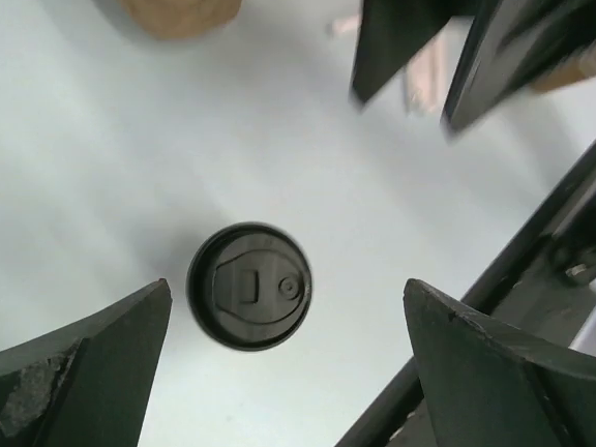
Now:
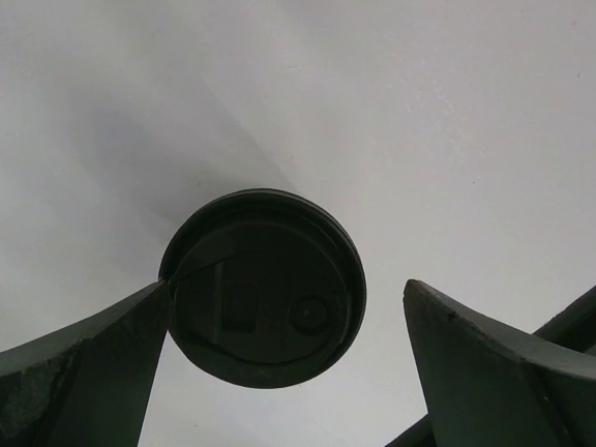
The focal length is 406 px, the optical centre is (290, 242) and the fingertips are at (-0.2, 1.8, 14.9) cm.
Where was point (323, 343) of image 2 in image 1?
[297, 304]
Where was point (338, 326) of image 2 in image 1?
[304, 293]
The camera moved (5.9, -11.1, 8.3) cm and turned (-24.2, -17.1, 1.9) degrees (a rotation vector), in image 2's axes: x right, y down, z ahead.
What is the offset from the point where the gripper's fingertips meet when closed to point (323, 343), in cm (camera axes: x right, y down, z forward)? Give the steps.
Match in image 1: (297, 304)
Lens distortion: small
With the camera's turn undone = (297, 304) rotated by (24.2, 17.1, -1.9) degrees = (426, 124)
Parallax in y = 124 − 343 = -219 px
Pixels from centre = 124 − 242 = -118 px
Depth = (focal length × move down − pixels from centre × move ahead) ÷ parallax = (406 × (-11.1) − (-118) × 8.3) ÷ (-219) = (-4506.6 − (-979.4)) ÷ (-219) = -3527.2 ÷ (-219) = 16.1 cm
Right of the camera = (x − centre x) × depth ÷ focal length = (323 − 290) × 16.1 ÷ 406 = 1.3 cm
Down from the camera = (y − centre y) × depth ÷ focal length = (343 − 242) × 16.1 ÷ 406 = 4.0 cm
From the fingertips = (right, down, depth) − fingertips = (1.3, 4.0, 16.1) − (-0.2, 1.8, 14.9) = (1.5, 2.2, 1.2) cm
If I closed now, would that point be between the fingertips? no
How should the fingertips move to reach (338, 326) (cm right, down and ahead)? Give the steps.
Match in image 1: (304, 293)
Lens distortion: small
With the camera's turn undone = (304, 293) rotated by (24.2, 17.1, -1.9) degrees = (434, 111)
Parallax in y = 111 − 326 = -215 px
Pixels from centre = 111 − 242 = -131 px
Depth = (focal length × move down − pixels from centre × move ahead) ÷ parallax = (406 × (-11.1) − (-131) × 8.3) ÷ (-215) = (-4506.6 − (-1087.3)) ÷ (-215) = -3419.3 ÷ (-215) = 15.9 cm
Right of the camera = (x − centre x) × depth ÷ focal length = (338 − 290) × 15.9 ÷ 406 = 1.9 cm
Down from the camera = (y − centre y) × depth ÷ focal length = (326 − 242) × 15.9 ÷ 406 = 3.3 cm
From the fingertips = (right, down, depth) − fingertips = (1.9, 3.3, 15.9) − (-0.2, 1.8, 14.9) = (2.1, 1.5, 1.0) cm
If I closed now, would that point be between the fingertips? maybe
